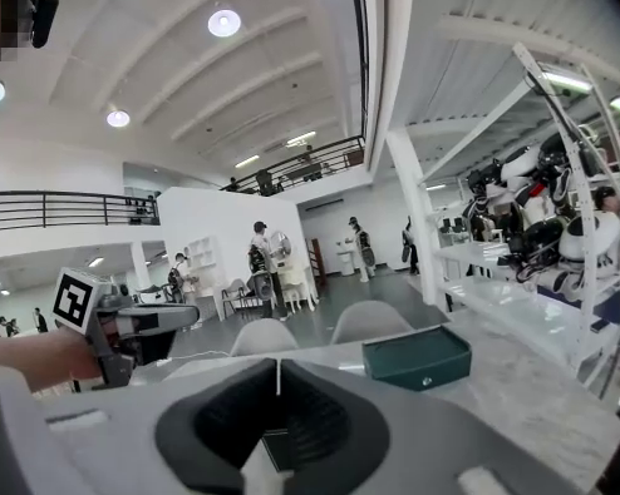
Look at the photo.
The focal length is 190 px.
### Please report the distance between the lens and the surface at (358, 332). Report lengths in feet. Leave out the unit.
2.7

### I'd like to know how much farther the surface at (256, 132) is than the surface at (331, 161) from where the camera is. Report lengths in feet. Leave out the unit.
3.5

### Of the surface at (116, 232) and the surface at (251, 98), is the latter farther from the camera?
Yes

### Find the depth of the surface at (160, 290). Report lengths in feet. Leave out the unit.
11.3

### Need depth of the surface at (113, 186) from the camera. Report lengths in feet. Leave out the unit.
11.0

### If you stretched a string from the surface at (256, 132) straight to the surface at (160, 290), how long would it be in feet? Leave out the unit.
20.7

